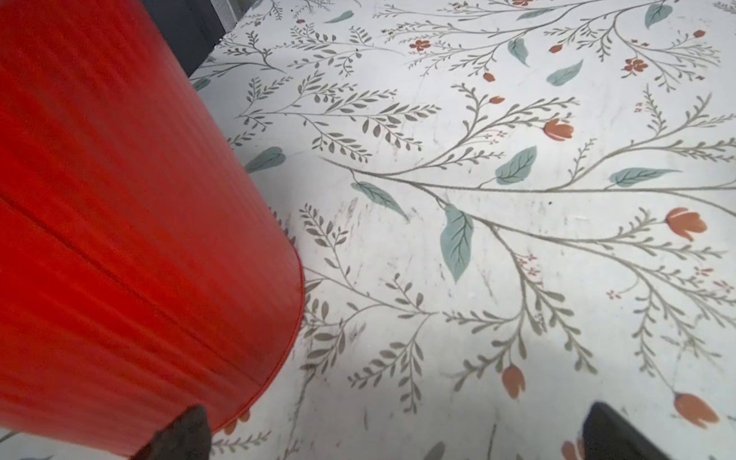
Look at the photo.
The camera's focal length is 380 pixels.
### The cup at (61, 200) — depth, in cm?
It's roughly 7.8 cm from the lens.

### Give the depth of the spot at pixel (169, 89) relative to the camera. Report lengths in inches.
It's roughly 4.0 in from the lens.

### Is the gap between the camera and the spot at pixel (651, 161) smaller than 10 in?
Yep

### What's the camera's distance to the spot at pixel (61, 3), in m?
Approximately 0.074 m.

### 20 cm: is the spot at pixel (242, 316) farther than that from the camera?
Nope

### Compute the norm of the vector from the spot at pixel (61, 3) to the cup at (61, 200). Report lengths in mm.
Around 35 mm, point to point.

